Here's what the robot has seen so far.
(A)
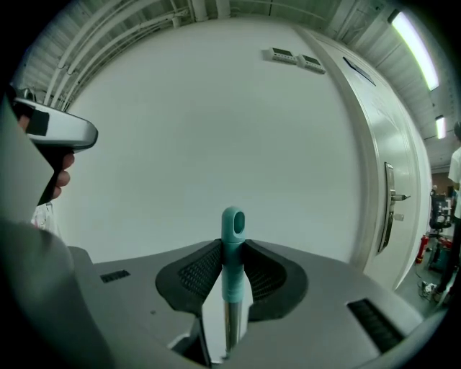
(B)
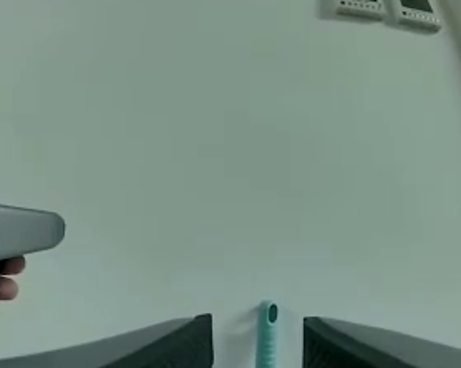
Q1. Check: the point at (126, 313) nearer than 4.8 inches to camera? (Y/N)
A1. N

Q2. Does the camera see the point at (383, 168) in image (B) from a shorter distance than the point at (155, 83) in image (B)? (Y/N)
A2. Y

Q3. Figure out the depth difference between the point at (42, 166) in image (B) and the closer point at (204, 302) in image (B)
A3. About 3.2 inches.

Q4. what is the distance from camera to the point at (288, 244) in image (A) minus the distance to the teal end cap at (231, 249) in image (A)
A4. Around 3.7 inches deeper.

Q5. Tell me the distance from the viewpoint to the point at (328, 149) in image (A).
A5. That's 7.9 inches.

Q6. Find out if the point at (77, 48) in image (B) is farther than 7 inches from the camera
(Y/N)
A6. Y

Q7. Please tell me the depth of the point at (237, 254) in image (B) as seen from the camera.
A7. Around 11.6 inches.

